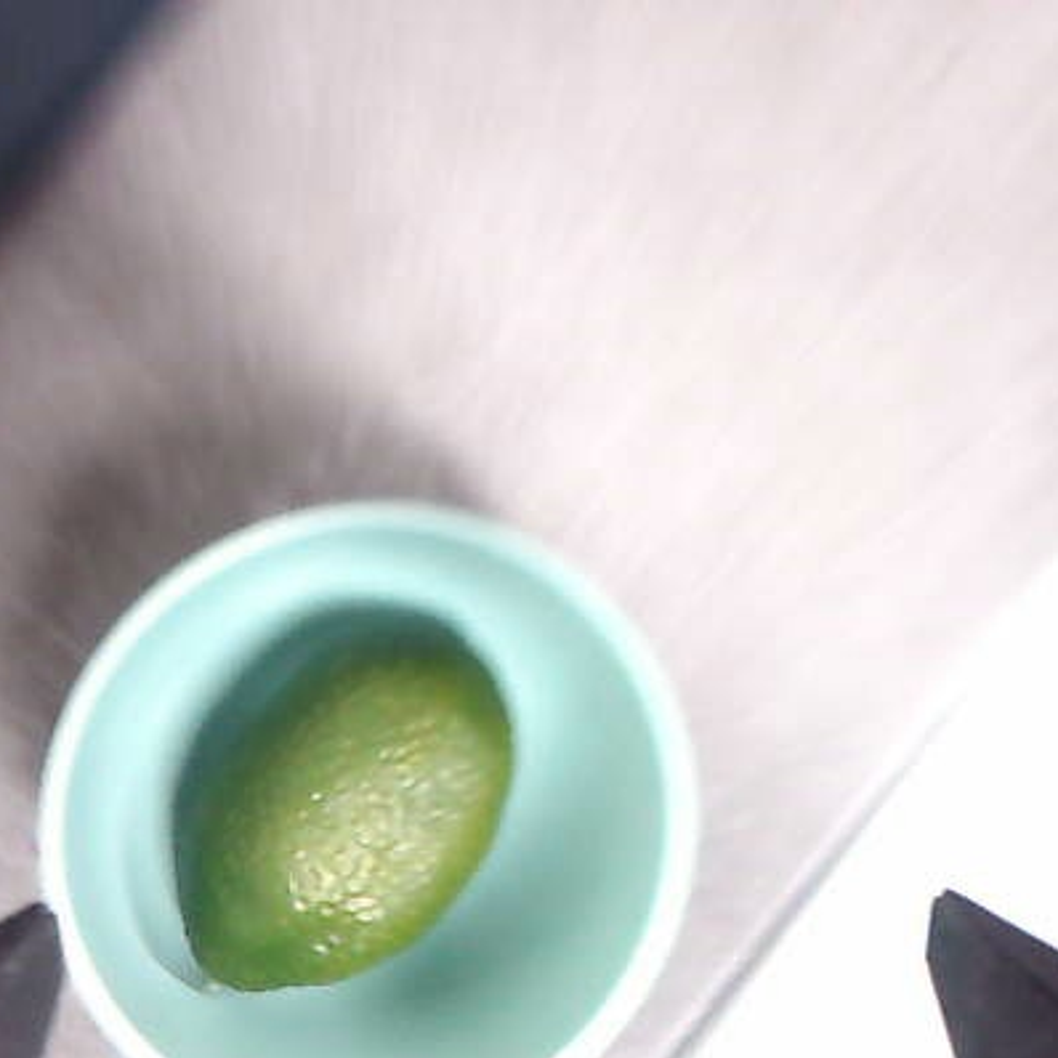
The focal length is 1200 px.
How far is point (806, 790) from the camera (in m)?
0.304
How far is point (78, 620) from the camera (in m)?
0.271
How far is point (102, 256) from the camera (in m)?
0.268
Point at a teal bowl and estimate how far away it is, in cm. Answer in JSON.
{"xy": [421, 1051], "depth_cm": 24.8}
